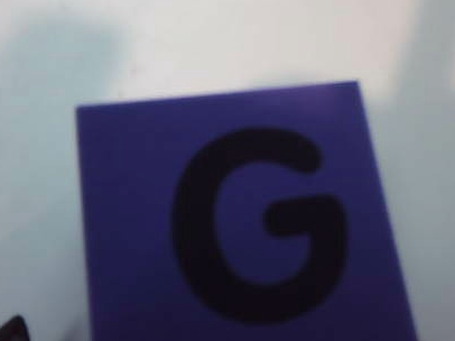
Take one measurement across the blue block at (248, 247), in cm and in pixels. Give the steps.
Real span ≈ 5.0 cm
Opposite edges: (87, 262), (391, 234)
Span in pixels = sqrt((391 - 87)^2 + (262 - 234)^2) = 305 px
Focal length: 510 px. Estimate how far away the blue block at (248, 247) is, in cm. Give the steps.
Depth = focal length * real span / span in pixels = 510 * 5.0 / 305 = 8.4 cm
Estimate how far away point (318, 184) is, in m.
0.087
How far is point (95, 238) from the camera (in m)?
0.078
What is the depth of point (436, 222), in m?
0.145
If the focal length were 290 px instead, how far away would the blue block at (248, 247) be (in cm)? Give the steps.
Depth = focal length * real span / span in pixels = 290 * 5.0 / 305 = 4.8 cm
